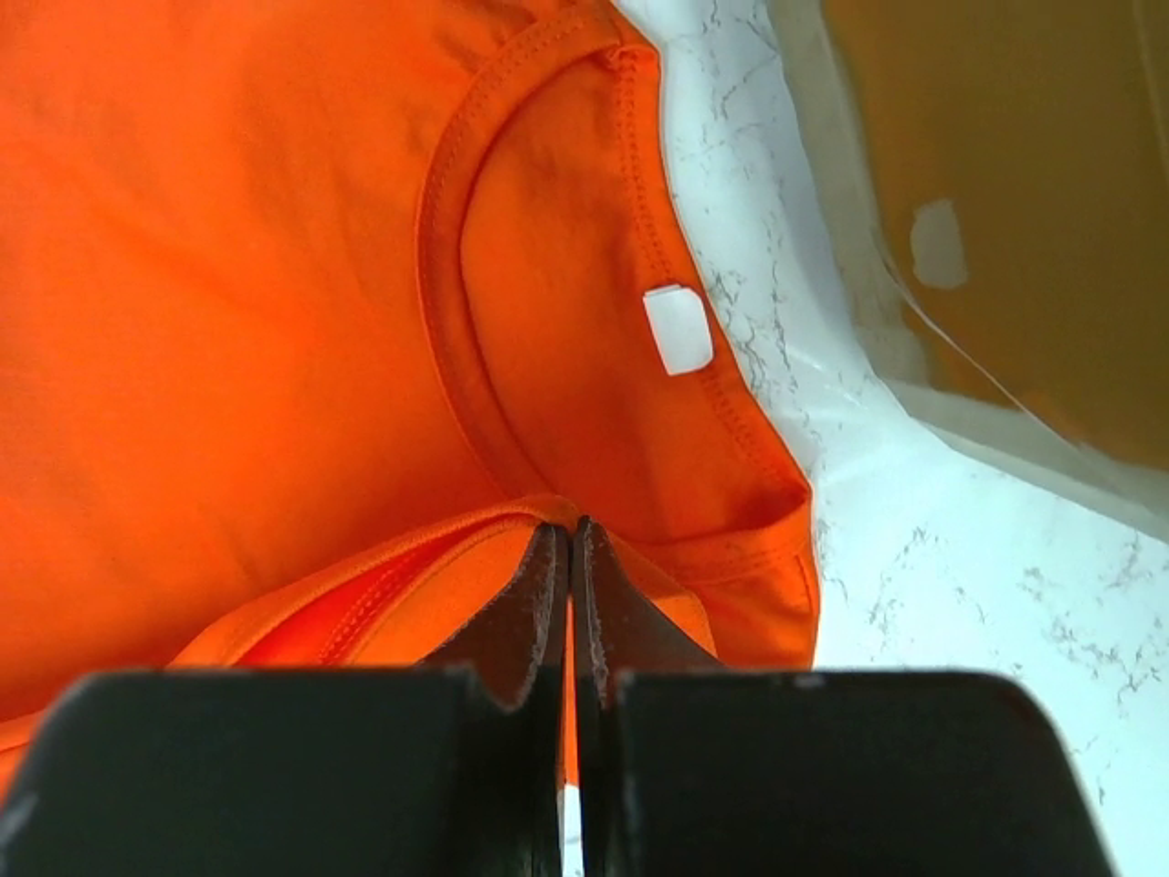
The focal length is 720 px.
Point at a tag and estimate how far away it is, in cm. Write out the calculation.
Location: (676, 311)
Edge pixels: (668, 285), (692, 371)
Size in pixels = √((692 − 668)² + (371 − 285)²) = 89 px
Actual size ≈ 2.7 cm
Distance from the camera = focal length × actual size ÷ size in pixels = 720 × 2.7 ÷ 89 = 21.8 cm
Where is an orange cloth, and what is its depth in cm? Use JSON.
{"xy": [335, 251], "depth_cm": 22.6}
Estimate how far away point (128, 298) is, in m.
0.236
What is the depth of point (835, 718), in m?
0.032
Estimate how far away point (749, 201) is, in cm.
21.9
